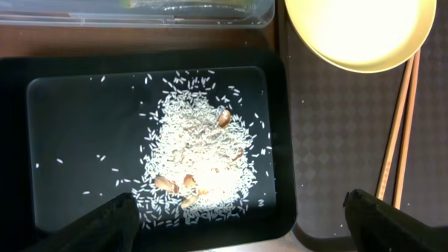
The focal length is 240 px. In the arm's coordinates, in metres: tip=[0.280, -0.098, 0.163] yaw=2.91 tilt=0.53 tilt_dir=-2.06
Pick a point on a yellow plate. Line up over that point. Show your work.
Yellow plate: at (362, 24)
Spot straight below the gripper: (215, 158)
Gap right in the image ~ 0.172 m
Gap up in the image ~ 0.159 m
Image right, in the arm's axes = (cos(yaw), sin(yaw)) = (cos(2.91), sin(2.91)) = (-0.973, 0.230)
Image up, in the arm's axes = (-sin(yaw), cos(yaw)) = (-0.230, -0.973)
Move = gap right * image right + gap up * image up = 0.172 * (-0.973, 0.230) + 0.159 * (-0.230, -0.973) = (-0.204, -0.115) m
Target = tip + move = (0.280, -0.098) + (-0.204, -0.115) = (0.076, -0.213) m
Distance to move = sqrt((-0.204)**2 + (-0.115)**2) = 0.234 m
Lined up to begin with (within 0.02 m)? 0.234 >= 0.02, so no
